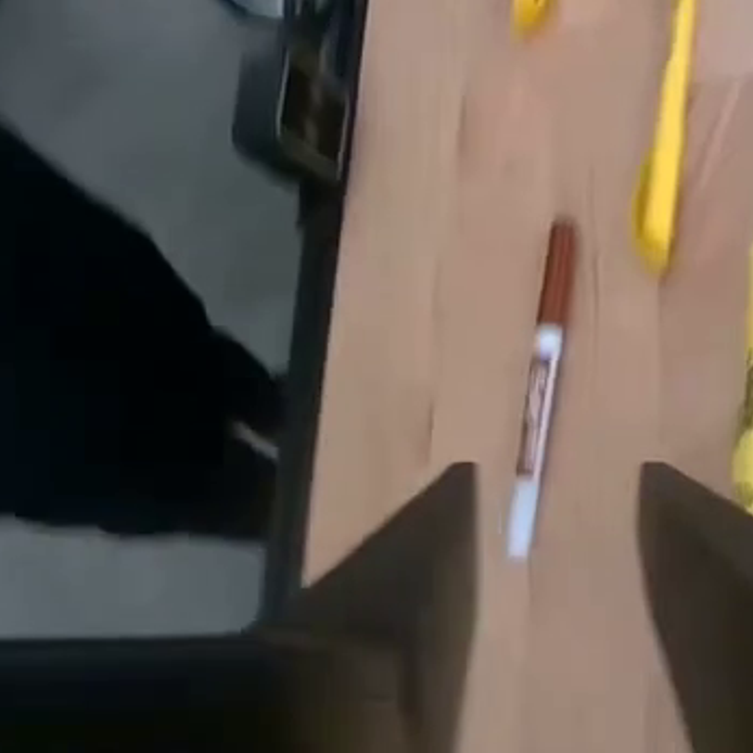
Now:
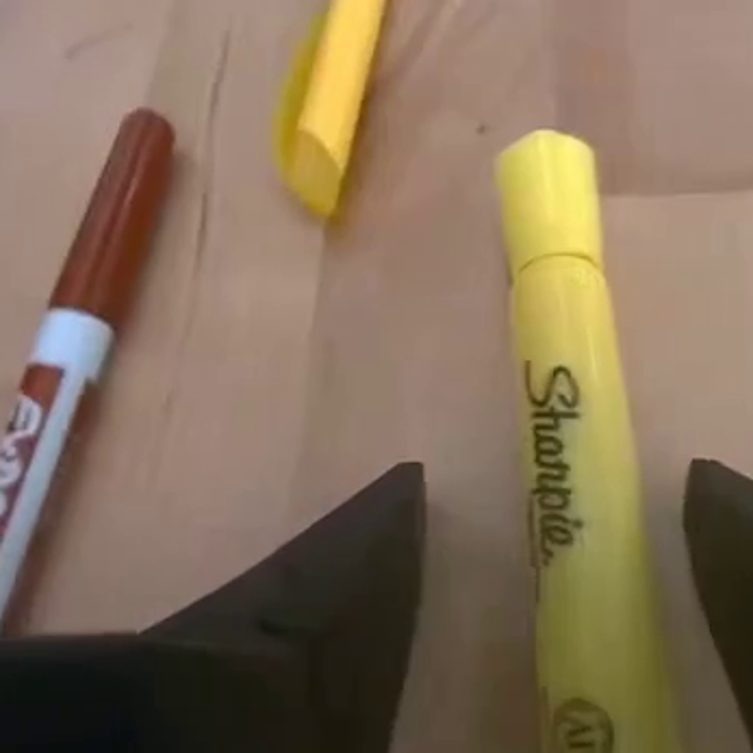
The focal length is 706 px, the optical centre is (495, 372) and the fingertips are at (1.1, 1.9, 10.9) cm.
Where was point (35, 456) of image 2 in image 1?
[545, 397]
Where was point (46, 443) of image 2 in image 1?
[548, 391]
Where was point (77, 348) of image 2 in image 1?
[553, 342]
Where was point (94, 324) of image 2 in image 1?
[557, 328]
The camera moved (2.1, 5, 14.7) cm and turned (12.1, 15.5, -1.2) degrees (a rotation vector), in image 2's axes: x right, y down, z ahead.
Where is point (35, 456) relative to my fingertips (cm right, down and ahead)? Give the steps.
Same point in image 1: (545, 397)
Lens distortion: small
Without the rotation = (545, 397) rotated by (-12.1, -15.5, 1.2) degrees = (348, 552)
Disparity in x = 348 - 35 = 313 px
Pixels from centre = 348 - 495 = -147 px
Depth = (focal length · move right - pixels from centre · move ahead) / disparity = (706 · 2.1 - (-147) · 14.7) / 313 = (1482.6 - (-2160.9)) / 313 = 3643.5 / 313 = 11.6 cm
Right of the camera = (x - centre x) · depth / focal length = (35 - 495) · 11.6 / 706 = -7.6 cm
Down from the camera = (y - centre y) · depth / focal length = (456 - 372) · 11.6 / 706 = 1.4 cm
Offset = (right, down, depth) - fingertips = (-7.6, 1.4, 11.6) - (1.1, 1.9, 10.9) = (-8.7, -0.5, 0.7) cm
Would closing now pinch that exact spot? no
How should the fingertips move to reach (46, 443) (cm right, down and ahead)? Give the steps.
Same point in image 1: (548, 391)
Lens distortion: small
Without the rotation = (548, 391) rotated by (-12.1, -15.5, 1.2) degrees = (351, 545)
Disparity in x = 351 - 46 = 305 px
Pixels from centre = 351 - 495 = -144 px
Depth = (focal length · move right - pixels from centre · move ahead) / disparity = (706 · 2.1 - (-144) · 14.7) / 305 = (1482.6 - (-2116.8)) / 305 = 3599.4 / 305 = 11.8 cm
Right of the camera = (x - centre x) · depth / focal length = (46 - 495) · 11.8 / 706 = -7.5 cm
Down from the camera = (y - centre y) · depth / focal length = (443 - 372) · 11.8 / 706 = 1.2 cm
Offset = (right, down, depth) - fingertips = (-7.5, 1.2, 11.8) - (1.1, 1.9, 10.9) = (-8.6, -0.7, 0.9) cm
Would closing now pinch that exact spot? no
